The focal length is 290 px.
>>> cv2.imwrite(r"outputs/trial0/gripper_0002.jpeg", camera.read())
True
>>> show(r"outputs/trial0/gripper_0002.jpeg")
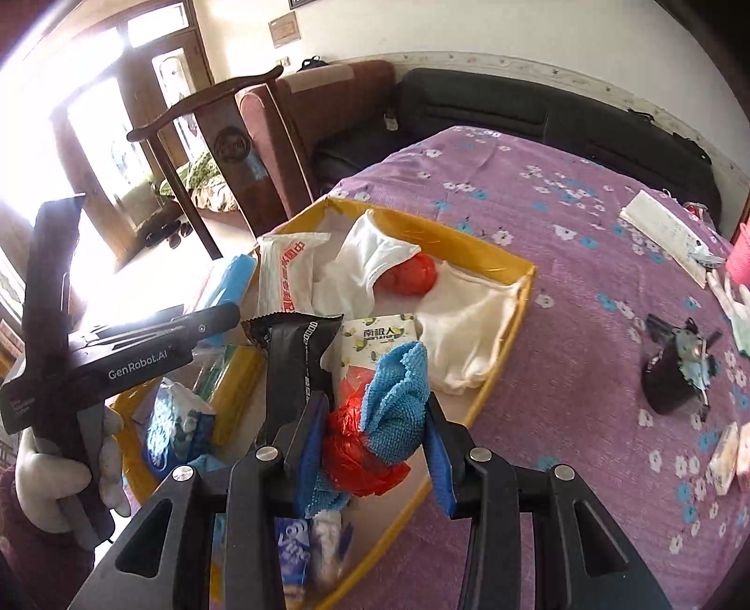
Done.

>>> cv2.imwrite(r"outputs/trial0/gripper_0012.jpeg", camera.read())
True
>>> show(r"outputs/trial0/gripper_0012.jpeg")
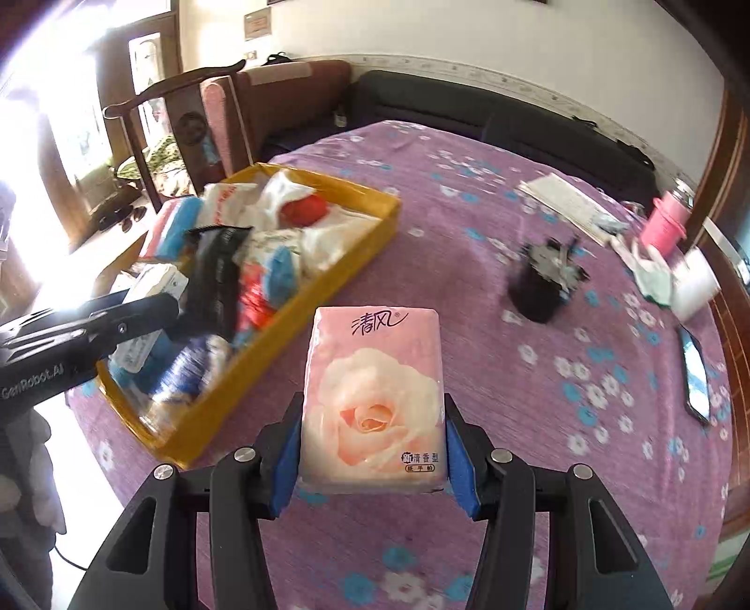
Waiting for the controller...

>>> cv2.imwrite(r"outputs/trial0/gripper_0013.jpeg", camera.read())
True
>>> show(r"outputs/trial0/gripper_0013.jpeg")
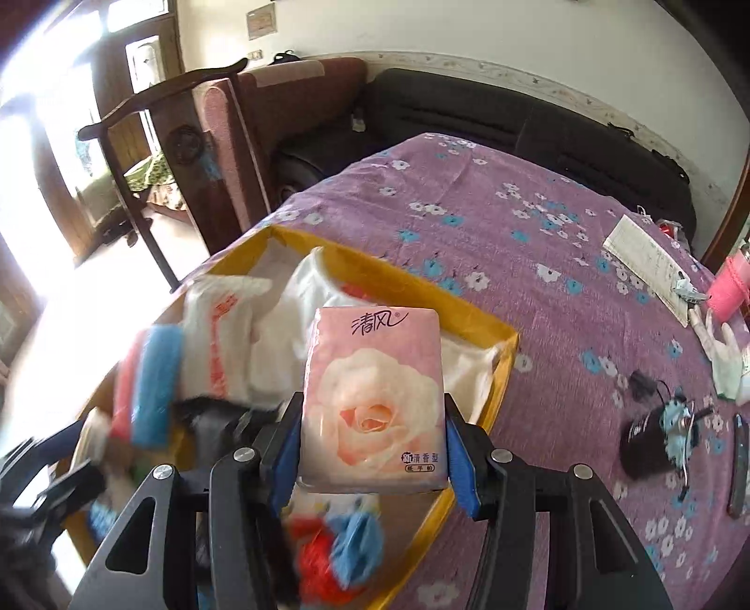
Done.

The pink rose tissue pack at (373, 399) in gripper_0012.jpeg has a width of 52mm.
